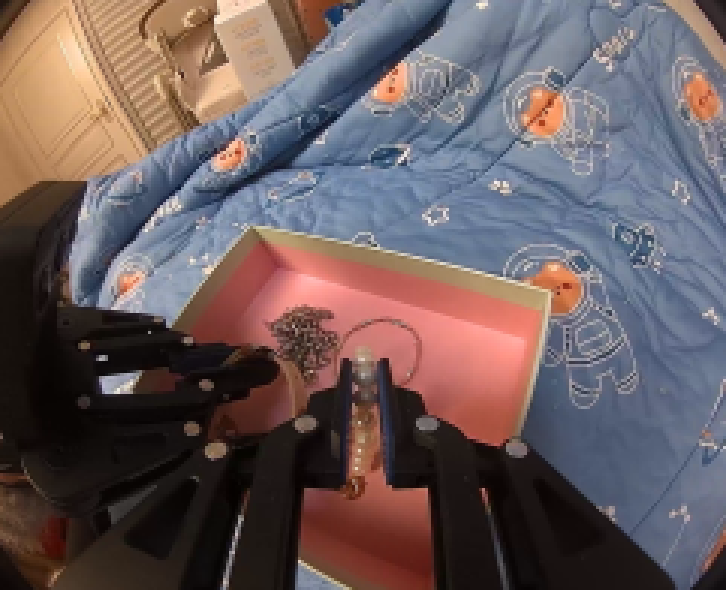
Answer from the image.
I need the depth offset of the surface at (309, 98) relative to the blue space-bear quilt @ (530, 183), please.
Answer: 4.6 centimeters
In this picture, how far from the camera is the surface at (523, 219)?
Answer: 20.4 centimeters
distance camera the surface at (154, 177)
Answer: 28.0 centimeters
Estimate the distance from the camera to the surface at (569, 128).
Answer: 17.6 centimeters
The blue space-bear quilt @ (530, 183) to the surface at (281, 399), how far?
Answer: 26.2 centimeters
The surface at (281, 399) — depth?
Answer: 17.2 centimeters
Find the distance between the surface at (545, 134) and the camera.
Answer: 19.2 centimeters
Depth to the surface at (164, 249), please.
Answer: 28.3 centimeters
